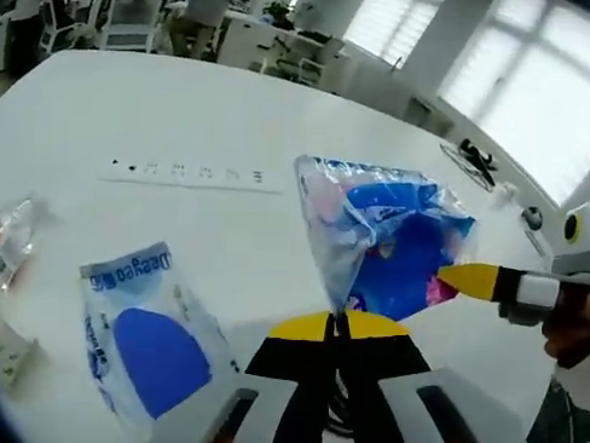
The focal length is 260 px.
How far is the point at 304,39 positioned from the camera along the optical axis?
255.7cm

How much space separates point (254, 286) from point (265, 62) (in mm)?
3203

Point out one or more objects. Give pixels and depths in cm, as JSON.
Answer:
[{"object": "crinkly blue plastic packet", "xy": [383, 235], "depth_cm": 15.3}, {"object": "blue pouch", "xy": [142, 333], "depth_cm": 17.9}, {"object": "white table", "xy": [184, 127], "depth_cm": 41.5}]

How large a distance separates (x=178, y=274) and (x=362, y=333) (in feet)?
0.679

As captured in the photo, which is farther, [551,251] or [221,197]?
[551,251]

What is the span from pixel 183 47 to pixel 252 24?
0.825 meters

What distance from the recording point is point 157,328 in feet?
0.619

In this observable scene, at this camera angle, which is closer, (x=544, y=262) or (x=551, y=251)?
(x=544, y=262)

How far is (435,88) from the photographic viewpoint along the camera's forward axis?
7.122 feet

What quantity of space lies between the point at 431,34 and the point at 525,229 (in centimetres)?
263.7

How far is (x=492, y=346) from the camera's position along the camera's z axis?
0.303 metres

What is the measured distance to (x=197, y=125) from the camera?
43.4 centimetres

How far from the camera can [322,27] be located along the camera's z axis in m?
4.102

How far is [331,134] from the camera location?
623 mm

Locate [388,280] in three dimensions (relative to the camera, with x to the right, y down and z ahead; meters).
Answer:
(0.062, 0.041, 0.161)

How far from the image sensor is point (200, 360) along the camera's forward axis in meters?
0.187

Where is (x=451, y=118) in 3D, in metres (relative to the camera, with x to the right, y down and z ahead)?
(1.525, -1.014, 2.028)

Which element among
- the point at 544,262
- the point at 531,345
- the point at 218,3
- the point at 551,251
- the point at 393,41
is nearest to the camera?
the point at 531,345
